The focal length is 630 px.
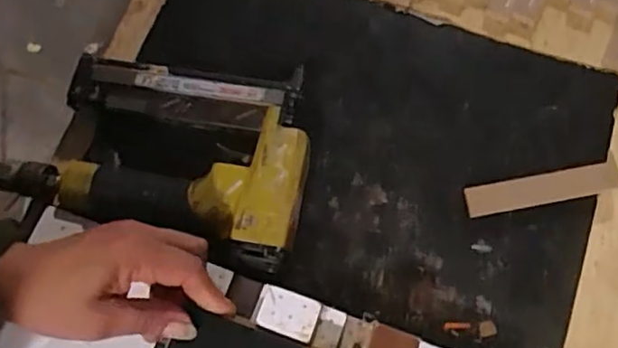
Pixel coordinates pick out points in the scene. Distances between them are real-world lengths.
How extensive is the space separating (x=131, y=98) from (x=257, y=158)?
11.2 cm

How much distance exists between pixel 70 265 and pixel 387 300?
0.212 metres

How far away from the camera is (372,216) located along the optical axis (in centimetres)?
46.9

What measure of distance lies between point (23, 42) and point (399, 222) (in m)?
1.155

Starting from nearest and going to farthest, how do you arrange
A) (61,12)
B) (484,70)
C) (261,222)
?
(261,222), (484,70), (61,12)

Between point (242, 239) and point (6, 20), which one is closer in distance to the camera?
point (242, 239)

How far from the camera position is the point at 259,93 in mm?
464

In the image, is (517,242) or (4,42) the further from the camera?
(4,42)

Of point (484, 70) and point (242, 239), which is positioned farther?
point (484, 70)

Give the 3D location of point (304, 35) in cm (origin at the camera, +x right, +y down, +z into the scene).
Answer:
(-0.3, -11.8, 52.7)

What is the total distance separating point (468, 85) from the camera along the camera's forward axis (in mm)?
489

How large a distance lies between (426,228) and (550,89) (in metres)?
0.152

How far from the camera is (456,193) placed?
1.519 feet

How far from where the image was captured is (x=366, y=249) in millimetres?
466

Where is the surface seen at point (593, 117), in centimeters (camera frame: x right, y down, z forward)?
(22.1, -4.3, 46.8)

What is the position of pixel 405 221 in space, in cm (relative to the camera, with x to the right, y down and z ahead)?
(7.2, 3.5, 46.1)

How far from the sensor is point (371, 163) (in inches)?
19.17

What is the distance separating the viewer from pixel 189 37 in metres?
0.540

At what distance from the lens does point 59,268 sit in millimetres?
369

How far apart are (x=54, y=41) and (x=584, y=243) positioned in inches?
47.95

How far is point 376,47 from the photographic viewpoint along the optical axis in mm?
514

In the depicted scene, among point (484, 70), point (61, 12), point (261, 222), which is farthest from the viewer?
point (61, 12)

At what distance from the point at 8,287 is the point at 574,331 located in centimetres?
36.3
